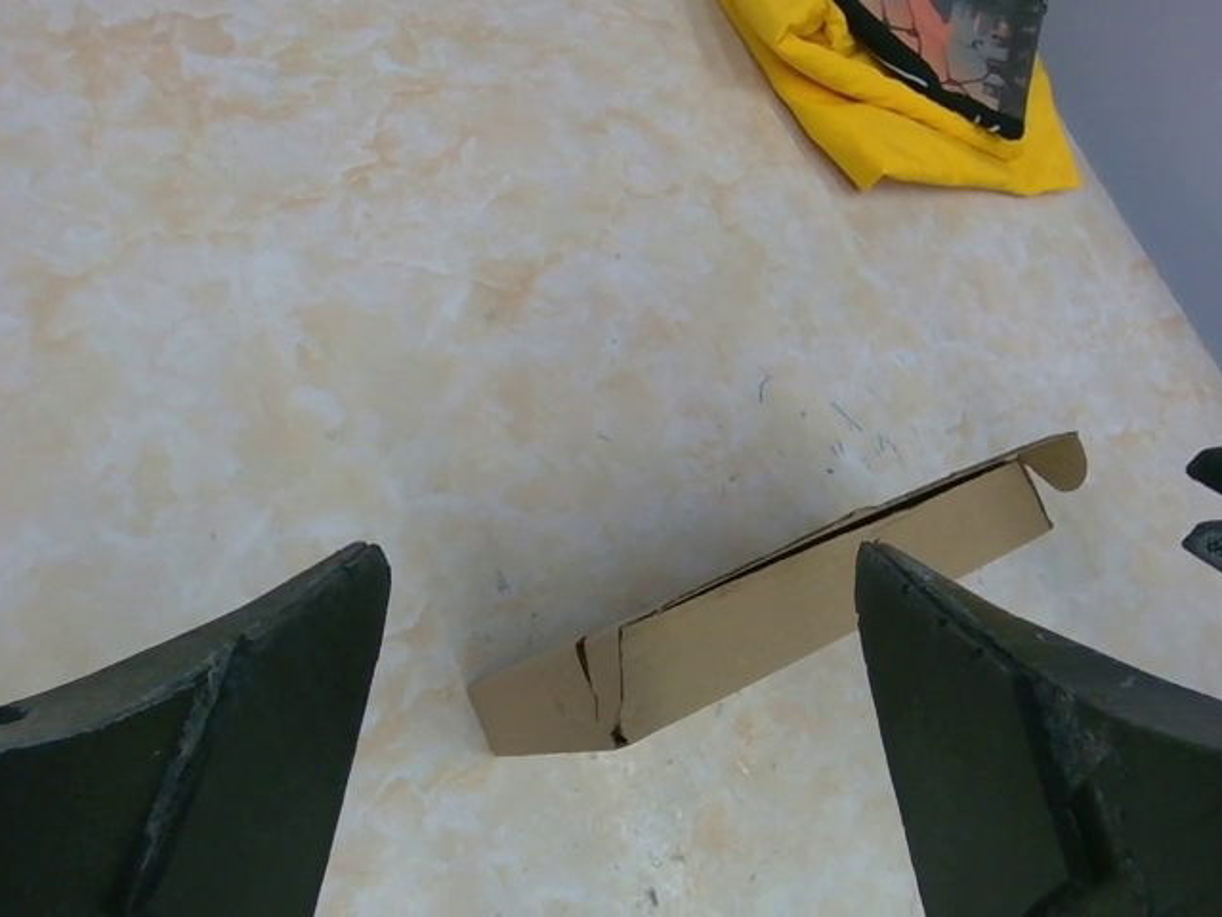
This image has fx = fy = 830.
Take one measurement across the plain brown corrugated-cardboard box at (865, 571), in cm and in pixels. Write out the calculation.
True size ~ 25.1 cm
Opposite edges: (489, 741), (1085, 473)
Size in the image = sqrt((1085 - 489)**2 + (741 - 473)**2) = 653 px
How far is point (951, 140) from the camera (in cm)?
56.9
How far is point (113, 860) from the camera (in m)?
0.069
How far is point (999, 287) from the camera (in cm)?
57.1
